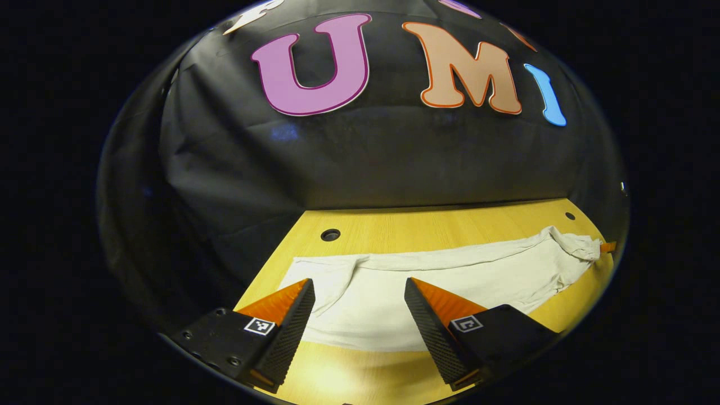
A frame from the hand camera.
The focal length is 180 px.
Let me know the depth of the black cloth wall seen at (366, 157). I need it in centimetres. 38.4 cm
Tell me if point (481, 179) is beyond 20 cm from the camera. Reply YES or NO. YES
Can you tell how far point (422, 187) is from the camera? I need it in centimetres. 40.5 cm
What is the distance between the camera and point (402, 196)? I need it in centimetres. 43.6 cm
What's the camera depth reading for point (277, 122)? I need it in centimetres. 33.5 cm
